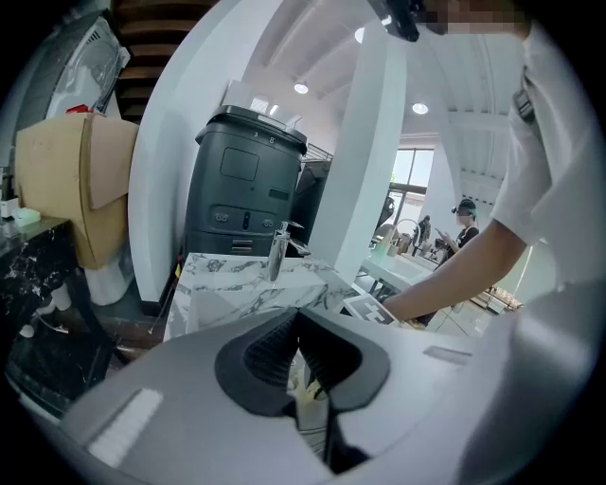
Find the distance between the surface at column 406, row 159 and the camera. (in centimeters)
Answer:
approx. 469 cm
I need to know if the surface at column 400, row 197 is closer than 200 cm to the camera.
Answer:
no
Measured from the camera, is the surface at column 229, row 164 farther than the surface at column 366, row 234?
Answer:
no
Say the depth of the surface at column 407, row 206. (in centimeters)
Answer:
approx. 482 cm
Identify whichever of the surface at column 383, row 131 and the surface at column 316, row 134 lies farther from the camera.
Answer:
the surface at column 316, row 134
